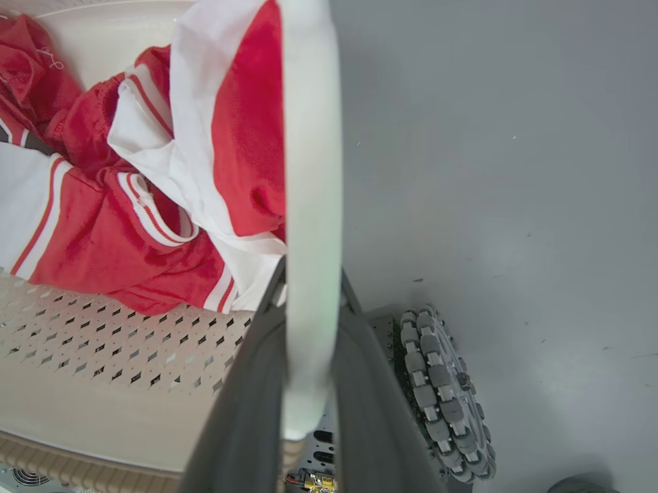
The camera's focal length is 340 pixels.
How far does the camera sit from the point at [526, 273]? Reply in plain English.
In camera coordinates, the point at [526, 273] has a depth of 24.1 centimeters.
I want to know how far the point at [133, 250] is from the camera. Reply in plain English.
In this image, the depth of the point at [133, 250] is roughly 20.5 centimeters.
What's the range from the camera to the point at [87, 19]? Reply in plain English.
The point at [87, 19] sits 20.8 centimeters from the camera.
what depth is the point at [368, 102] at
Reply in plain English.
In camera coordinates, the point at [368, 102] has a depth of 21.7 centimeters.
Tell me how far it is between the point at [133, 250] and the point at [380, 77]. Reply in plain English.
The 3D distance between the point at [133, 250] and the point at [380, 77] comes to 18.9 centimeters.
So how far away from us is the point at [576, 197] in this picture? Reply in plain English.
The picture puts the point at [576, 197] at a depth of 21.8 centimeters.
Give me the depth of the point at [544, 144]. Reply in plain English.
Measured from the camera, the point at [544, 144] is 20.9 centimeters away.
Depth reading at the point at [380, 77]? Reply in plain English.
The point at [380, 77] sits 21.1 centimeters from the camera.
